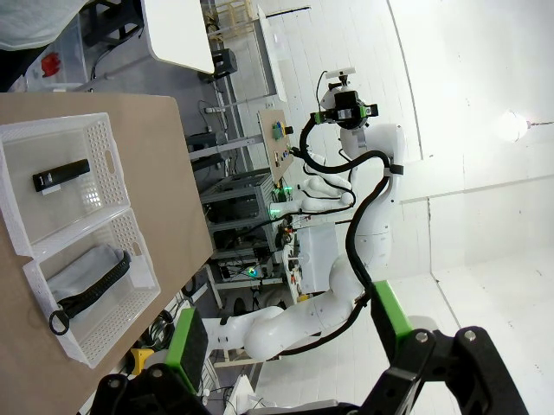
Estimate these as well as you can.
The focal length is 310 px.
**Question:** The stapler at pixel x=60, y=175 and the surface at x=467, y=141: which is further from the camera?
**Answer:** I'd go with the surface at x=467, y=141.

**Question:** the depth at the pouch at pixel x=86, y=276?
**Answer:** 0.55 m from the camera.

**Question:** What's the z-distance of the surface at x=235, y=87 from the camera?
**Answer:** It's 3.62 m away.

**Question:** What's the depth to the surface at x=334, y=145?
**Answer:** It's 3.47 m away.

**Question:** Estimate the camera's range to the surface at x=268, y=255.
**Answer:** The depth is 2.64 m.

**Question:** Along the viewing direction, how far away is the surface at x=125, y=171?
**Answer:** The depth is 0.73 m.

